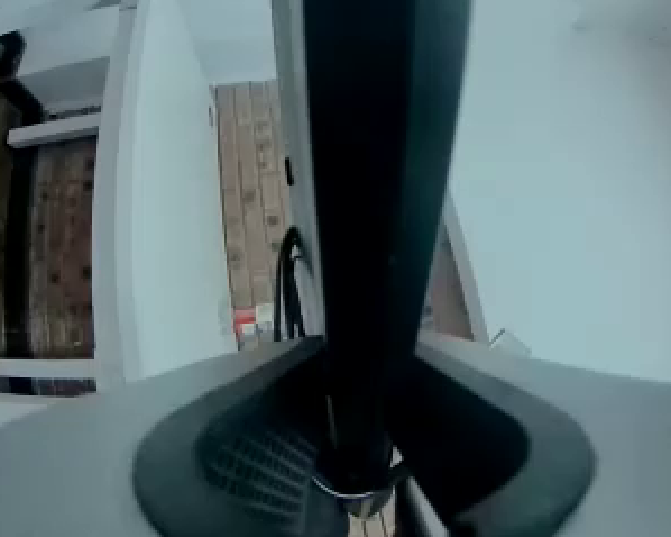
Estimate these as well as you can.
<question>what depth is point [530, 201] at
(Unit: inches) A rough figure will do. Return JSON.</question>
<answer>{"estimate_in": 41}</answer>
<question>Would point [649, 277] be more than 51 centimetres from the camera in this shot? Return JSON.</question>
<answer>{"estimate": true}</answer>
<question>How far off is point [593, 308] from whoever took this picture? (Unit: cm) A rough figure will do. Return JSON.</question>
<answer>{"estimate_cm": 106}</answer>
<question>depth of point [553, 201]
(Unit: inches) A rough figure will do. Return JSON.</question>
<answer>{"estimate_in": 42}</answer>
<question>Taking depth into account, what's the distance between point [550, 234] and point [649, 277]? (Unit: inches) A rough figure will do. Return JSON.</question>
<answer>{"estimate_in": 22}</answer>
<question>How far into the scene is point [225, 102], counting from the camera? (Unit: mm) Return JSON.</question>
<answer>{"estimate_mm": 1061}</answer>
